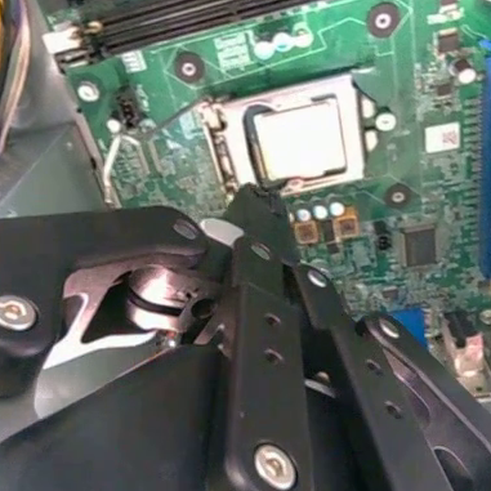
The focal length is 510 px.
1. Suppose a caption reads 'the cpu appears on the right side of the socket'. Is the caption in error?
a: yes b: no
b
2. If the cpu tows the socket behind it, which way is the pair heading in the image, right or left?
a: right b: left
a
